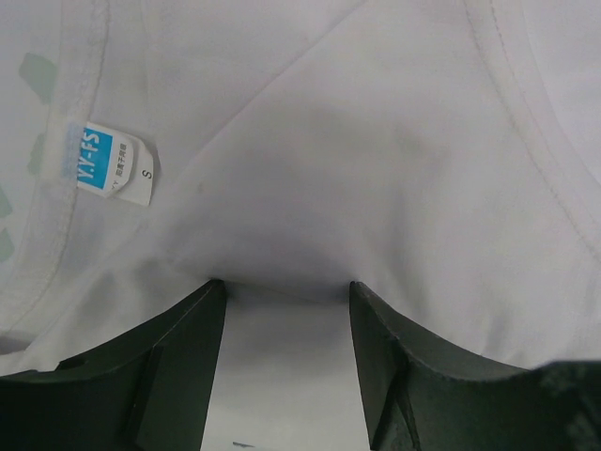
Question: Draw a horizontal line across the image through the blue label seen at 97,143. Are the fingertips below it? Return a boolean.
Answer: True.

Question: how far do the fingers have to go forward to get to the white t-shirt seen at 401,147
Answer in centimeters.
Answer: That'd be 3.5cm.

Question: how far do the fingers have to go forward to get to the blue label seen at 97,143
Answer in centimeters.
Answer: That'd be 3.0cm.

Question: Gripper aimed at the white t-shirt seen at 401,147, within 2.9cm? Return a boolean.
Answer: false

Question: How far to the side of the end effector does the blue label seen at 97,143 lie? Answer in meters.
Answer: 0.067m to the left.

